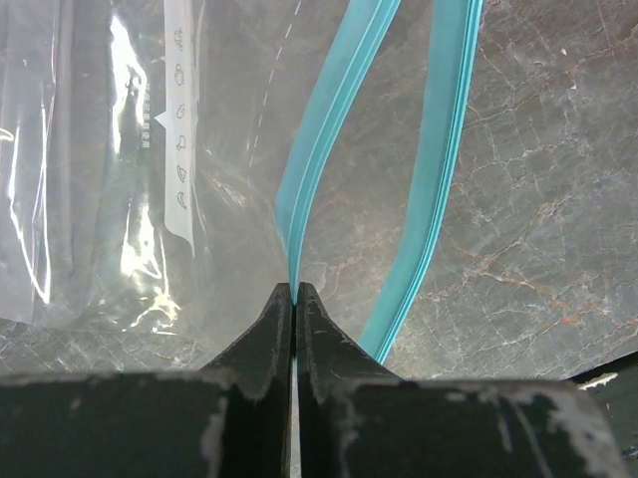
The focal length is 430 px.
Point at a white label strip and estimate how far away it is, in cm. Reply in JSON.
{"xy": [177, 119], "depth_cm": 26.1}
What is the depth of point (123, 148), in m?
0.259
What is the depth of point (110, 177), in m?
0.260
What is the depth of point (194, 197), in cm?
26.6
